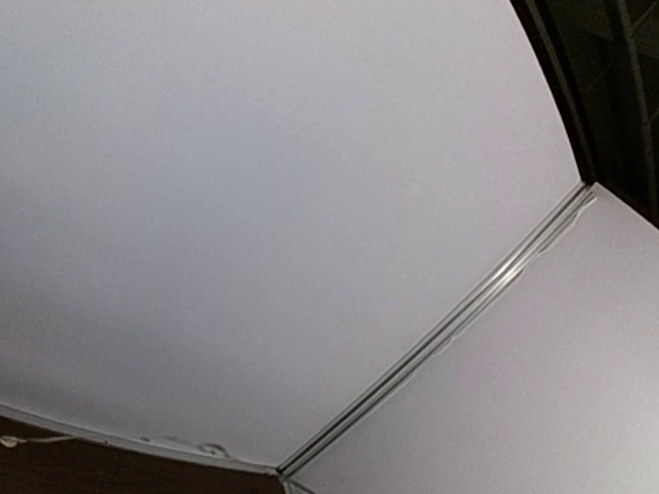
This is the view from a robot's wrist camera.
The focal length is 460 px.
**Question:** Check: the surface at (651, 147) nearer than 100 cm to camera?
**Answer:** no

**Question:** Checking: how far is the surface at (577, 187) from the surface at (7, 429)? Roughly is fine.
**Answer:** about 115 cm

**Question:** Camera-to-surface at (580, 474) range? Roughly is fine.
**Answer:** about 64 cm

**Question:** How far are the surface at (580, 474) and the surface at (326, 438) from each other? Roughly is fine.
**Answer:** about 55 cm

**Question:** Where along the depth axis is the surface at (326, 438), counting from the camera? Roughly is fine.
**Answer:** about 97 cm

